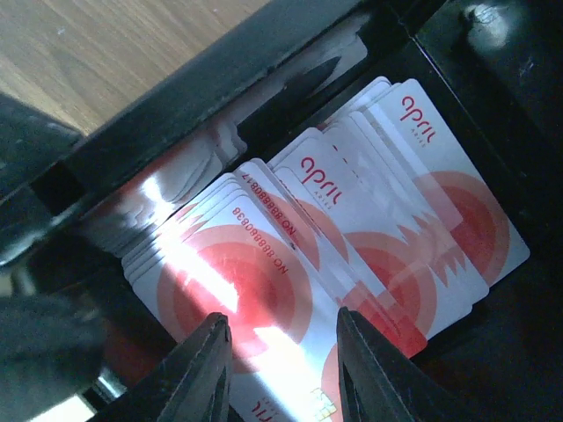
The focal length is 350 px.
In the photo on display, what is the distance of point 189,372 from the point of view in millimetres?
64

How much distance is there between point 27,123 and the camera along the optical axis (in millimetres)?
61

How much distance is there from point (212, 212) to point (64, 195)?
0.054m

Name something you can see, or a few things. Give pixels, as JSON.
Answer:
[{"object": "credit cards", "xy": [440, 198]}]

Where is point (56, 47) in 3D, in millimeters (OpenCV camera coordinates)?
(-85, -62, 128)

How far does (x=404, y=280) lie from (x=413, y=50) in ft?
0.288

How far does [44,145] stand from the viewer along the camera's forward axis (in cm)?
6.4

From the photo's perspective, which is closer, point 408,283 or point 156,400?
point 156,400

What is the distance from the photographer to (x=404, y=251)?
0.393ft

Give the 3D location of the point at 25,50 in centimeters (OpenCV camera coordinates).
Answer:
(-9.6, -6.1, 12.8)

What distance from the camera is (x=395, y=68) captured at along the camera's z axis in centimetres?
13.1

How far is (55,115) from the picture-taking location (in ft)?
0.422

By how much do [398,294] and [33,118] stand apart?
0.115 meters

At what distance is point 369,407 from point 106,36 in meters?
0.149

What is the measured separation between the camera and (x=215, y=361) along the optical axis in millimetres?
83

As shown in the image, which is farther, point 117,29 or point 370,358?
point 117,29

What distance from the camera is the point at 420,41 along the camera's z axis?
13.2 centimetres
